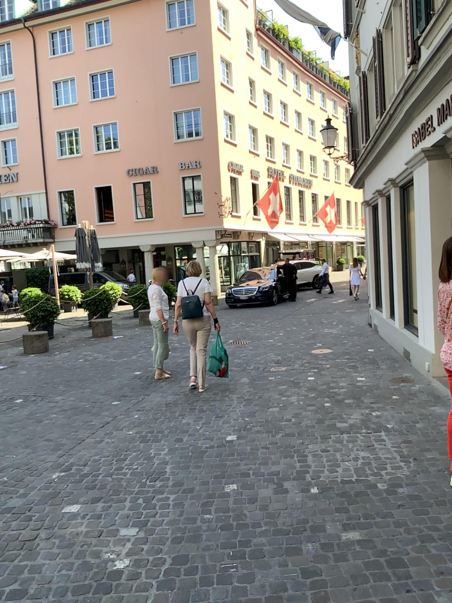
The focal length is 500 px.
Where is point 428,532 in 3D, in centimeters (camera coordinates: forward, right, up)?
(274, 110, -127)

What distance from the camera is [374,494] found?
127 inches

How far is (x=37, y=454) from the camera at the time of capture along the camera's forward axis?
14.5ft

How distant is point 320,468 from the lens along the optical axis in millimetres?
3684

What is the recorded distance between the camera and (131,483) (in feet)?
12.2

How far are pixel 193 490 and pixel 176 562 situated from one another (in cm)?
85

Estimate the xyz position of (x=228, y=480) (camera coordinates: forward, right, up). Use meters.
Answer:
(3.62, 0.01, -1.30)

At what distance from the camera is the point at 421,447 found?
12.9 feet

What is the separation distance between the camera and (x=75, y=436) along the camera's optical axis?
488cm

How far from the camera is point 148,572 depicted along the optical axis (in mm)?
2607

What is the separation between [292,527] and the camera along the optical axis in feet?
9.53

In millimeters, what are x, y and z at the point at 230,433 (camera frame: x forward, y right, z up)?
(4609, 35, -1225)

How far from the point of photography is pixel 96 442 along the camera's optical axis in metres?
4.64

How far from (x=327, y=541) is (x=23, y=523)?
1912 millimetres
